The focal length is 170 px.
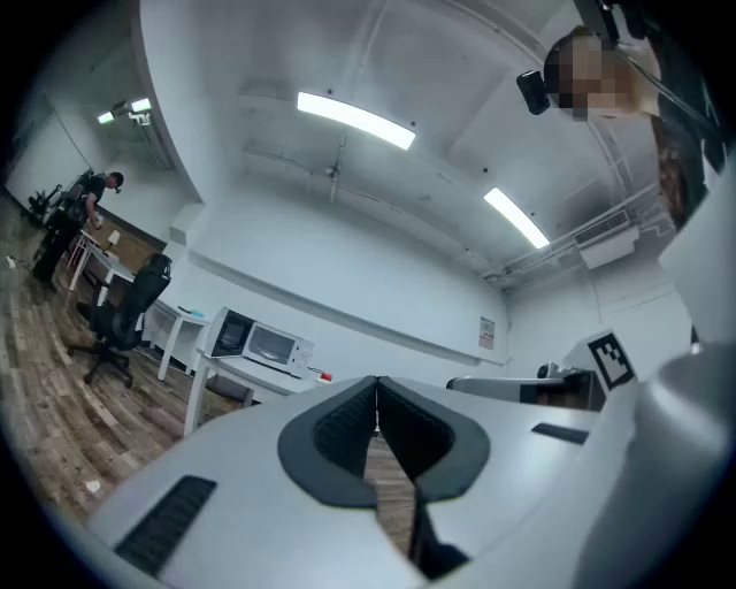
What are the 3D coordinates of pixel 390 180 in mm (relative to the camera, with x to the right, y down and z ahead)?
(282, -1610, 2172)

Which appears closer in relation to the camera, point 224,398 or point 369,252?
point 224,398

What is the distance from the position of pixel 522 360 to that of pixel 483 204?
2.862 m

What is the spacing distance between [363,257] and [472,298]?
207.8cm

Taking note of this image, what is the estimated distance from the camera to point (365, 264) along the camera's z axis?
2.426 meters

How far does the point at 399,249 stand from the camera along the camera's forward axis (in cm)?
268.4

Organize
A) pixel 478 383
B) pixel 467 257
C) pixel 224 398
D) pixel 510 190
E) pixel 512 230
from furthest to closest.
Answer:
pixel 467 257, pixel 512 230, pixel 510 190, pixel 224 398, pixel 478 383

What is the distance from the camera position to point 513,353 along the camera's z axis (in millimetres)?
2751

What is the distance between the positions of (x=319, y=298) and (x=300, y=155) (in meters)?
2.115

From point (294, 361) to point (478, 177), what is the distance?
283.0cm

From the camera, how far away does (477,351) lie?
263.2 centimetres

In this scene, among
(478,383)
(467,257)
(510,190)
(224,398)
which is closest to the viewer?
(478,383)

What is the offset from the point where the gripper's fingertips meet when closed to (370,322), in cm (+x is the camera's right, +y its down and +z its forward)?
(0.0, 31.5, 213.1)

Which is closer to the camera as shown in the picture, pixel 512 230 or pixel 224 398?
pixel 224 398

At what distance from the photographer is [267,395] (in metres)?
0.683

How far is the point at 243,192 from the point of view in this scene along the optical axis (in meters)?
2.174

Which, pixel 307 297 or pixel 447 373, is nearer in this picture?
pixel 307 297

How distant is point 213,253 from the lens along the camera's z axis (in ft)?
6.044

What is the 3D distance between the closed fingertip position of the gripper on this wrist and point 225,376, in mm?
966

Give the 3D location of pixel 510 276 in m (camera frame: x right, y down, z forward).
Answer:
(2.755, -0.353, 2.881)

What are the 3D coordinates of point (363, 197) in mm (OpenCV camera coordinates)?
(-95, -1460, 2401)

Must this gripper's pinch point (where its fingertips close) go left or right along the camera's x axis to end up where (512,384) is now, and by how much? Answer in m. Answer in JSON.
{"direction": "right", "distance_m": 0.109}

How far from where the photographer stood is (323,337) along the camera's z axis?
2.101 metres

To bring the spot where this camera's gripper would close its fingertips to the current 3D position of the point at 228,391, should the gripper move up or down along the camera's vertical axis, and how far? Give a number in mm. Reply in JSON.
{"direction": "down", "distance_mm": 699}

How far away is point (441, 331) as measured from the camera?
249.6cm

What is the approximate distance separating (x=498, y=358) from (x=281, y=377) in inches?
140.64

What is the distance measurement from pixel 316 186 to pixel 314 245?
1.003 metres
